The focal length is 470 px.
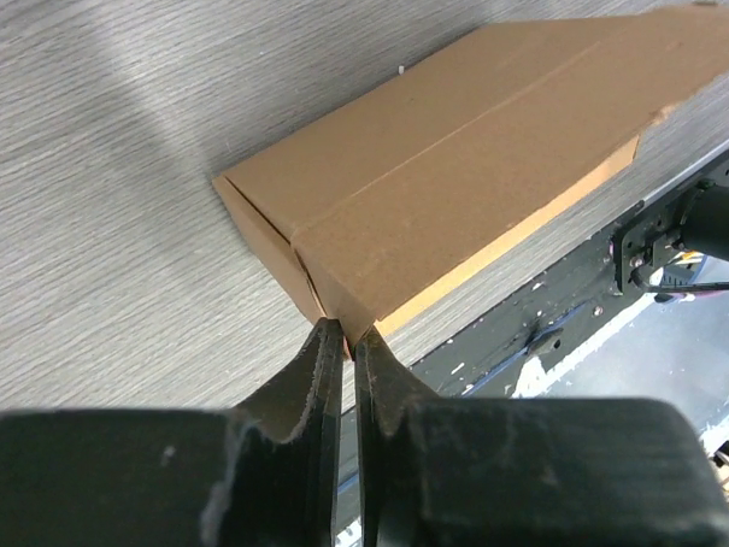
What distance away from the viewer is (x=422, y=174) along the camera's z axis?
159 mm

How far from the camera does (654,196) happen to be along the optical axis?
42.3 cm

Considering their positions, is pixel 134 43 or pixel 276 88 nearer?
pixel 134 43

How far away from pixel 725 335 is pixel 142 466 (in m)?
0.773

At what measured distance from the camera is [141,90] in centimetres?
19.6

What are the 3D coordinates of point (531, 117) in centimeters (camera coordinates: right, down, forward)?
(5.9, -5.5, 16.5)

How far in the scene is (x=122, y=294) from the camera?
0.223 meters

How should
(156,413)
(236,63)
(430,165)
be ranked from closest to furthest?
1. (156,413)
2. (430,165)
3. (236,63)

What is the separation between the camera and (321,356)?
0.350 feet

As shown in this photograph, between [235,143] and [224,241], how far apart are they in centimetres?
4.9

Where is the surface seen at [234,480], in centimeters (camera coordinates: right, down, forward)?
(-0.9, 1.5, 3.4)

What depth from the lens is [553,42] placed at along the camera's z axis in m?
0.204

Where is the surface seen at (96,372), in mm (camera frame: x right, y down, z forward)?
(-133, 49, 231)

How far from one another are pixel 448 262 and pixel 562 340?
0.336 m

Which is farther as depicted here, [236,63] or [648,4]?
[648,4]

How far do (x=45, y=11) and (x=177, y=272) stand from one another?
0.386 ft

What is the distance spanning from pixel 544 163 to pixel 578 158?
0.034ft

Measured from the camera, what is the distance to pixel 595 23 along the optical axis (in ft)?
0.657

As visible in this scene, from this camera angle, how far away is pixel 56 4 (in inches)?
6.78

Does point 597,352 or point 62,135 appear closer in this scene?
point 62,135

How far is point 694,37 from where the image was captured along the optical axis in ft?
0.548

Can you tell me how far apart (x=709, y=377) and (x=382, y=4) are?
68.4cm

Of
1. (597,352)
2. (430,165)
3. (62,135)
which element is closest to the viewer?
(430,165)
